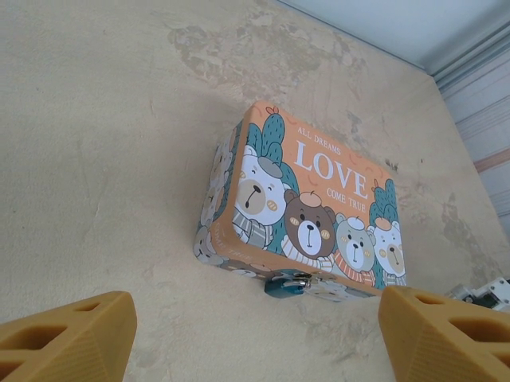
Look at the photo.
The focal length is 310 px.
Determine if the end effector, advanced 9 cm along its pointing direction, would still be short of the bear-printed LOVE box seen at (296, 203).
yes

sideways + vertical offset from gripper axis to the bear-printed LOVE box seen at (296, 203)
3.2 cm to the right / 4.1 cm down

